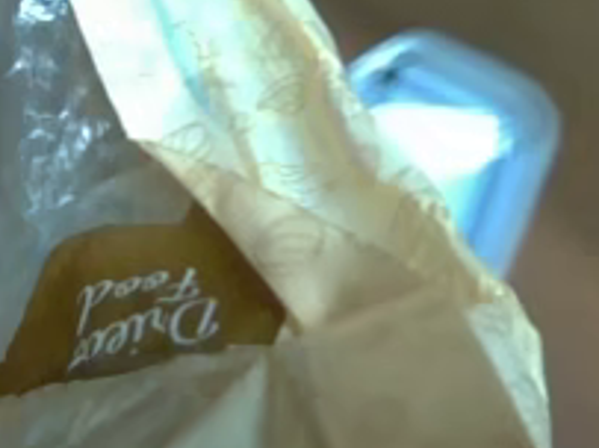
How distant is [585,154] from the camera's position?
0.47 meters

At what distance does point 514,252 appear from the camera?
19.41 inches

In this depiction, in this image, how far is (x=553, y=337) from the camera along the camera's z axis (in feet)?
1.58

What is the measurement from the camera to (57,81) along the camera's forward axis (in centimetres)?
9.9

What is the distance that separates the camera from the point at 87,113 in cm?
9.7

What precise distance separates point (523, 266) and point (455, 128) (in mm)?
124

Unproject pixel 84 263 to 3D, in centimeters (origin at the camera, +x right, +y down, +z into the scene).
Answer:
(-2.0, 0.4, 9.1)

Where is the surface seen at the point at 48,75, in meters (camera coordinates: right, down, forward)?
(-0.026, -0.016, 0.100)

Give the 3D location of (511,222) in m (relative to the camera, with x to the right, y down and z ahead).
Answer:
(0.089, -0.001, 0.403)

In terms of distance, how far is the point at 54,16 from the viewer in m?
0.10

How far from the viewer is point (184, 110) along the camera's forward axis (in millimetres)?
93

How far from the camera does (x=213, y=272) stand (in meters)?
0.09

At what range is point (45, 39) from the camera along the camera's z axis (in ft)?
0.33
